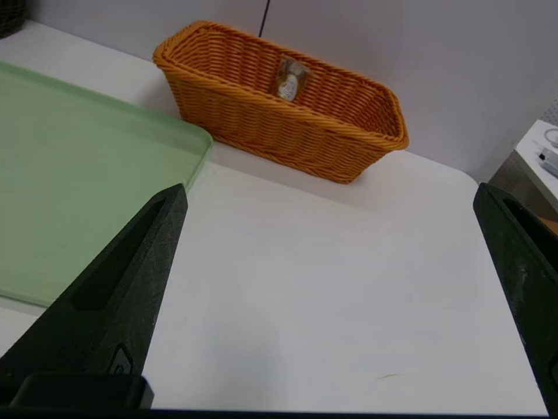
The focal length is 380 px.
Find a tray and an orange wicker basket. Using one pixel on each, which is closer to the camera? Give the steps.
Tray: at (49, 157), depth ≈ 34.6 cm
Orange wicker basket: at (325, 134), depth ≈ 41.4 cm
Comparison: 34.6 < 41.4
Closer to the camera: tray
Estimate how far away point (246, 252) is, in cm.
33.9
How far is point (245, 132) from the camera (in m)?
0.444
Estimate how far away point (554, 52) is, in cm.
51.6
